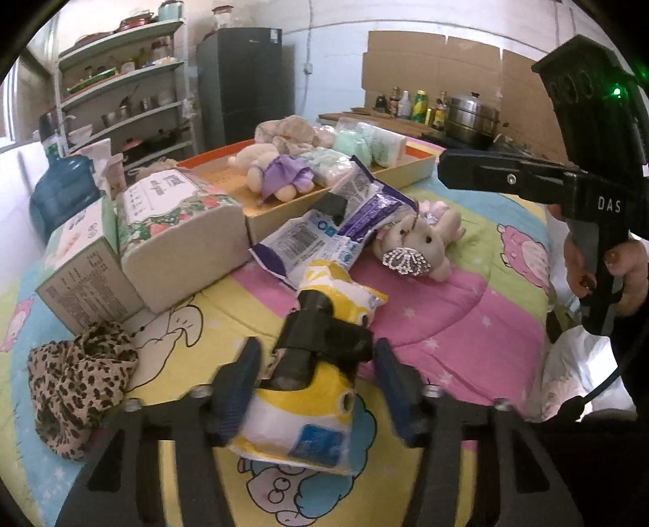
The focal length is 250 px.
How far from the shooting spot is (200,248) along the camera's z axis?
0.144m

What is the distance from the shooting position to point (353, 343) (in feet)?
0.341

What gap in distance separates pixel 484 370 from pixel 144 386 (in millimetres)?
200

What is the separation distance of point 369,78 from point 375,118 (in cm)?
51.7

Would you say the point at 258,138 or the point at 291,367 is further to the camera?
the point at 258,138

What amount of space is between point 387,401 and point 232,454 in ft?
0.252

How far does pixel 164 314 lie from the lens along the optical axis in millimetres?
145

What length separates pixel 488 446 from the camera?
0.050 meters

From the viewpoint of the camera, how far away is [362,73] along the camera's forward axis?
1.291 metres

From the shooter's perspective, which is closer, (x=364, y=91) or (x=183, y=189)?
(x=183, y=189)

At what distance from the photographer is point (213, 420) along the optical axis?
0.203ft

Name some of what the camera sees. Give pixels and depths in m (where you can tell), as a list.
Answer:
- leopard-print cloth [77,377]
- black clip [320,340]: 0.100 m

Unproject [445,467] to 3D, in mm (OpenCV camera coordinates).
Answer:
(31, 47, 43)

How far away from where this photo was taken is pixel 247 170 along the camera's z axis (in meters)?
0.247

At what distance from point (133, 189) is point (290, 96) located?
218.6cm

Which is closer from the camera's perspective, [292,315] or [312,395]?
[312,395]

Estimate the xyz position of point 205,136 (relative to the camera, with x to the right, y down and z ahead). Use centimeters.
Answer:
(-101.0, -124.5, 177.8)

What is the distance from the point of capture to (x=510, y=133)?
742mm
